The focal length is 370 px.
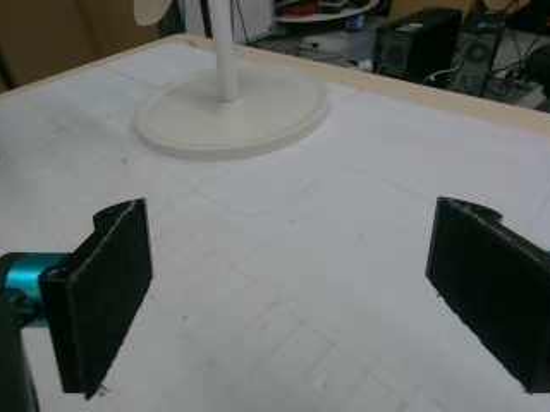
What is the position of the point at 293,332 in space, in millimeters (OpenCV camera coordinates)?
(9, 65, 192)

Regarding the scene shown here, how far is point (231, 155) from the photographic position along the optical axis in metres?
0.323

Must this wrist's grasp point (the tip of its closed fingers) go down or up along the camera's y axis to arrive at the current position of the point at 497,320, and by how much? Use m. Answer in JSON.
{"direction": "down", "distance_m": 0.018}

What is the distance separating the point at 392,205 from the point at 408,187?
0.93 inches

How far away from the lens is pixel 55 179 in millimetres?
325

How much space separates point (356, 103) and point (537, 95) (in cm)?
155.6

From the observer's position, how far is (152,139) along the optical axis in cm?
34.4

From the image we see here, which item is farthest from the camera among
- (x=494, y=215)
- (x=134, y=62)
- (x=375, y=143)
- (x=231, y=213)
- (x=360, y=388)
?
(x=134, y=62)

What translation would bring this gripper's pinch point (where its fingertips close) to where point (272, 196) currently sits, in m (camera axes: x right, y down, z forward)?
(-0.004, -0.013, 0.168)

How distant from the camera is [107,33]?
1.626m

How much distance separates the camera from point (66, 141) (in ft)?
1.249

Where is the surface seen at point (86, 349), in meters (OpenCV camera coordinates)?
(-0.034, 0.026, 0.065)

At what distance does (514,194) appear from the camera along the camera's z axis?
26.2 cm

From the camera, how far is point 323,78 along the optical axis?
468 millimetres

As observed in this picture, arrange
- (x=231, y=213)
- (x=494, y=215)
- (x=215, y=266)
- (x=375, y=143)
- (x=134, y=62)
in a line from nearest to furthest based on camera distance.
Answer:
(x=494, y=215) < (x=215, y=266) < (x=231, y=213) < (x=375, y=143) < (x=134, y=62)

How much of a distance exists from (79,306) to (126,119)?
39.0 cm

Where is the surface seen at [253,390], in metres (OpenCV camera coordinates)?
(-0.010, 0.084, 0.170)

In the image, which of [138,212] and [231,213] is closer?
[138,212]

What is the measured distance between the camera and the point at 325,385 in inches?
6.70

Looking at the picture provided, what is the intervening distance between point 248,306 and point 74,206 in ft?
0.580

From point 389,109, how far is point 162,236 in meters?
0.254

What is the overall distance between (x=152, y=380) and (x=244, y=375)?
0.045 m

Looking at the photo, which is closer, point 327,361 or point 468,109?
point 327,361

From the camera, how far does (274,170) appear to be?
12.11 inches

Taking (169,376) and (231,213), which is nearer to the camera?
(169,376)

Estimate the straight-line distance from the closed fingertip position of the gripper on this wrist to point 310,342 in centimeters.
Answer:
9.8

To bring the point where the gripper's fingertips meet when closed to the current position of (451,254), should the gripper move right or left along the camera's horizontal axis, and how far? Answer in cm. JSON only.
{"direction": "right", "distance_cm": 4.3}
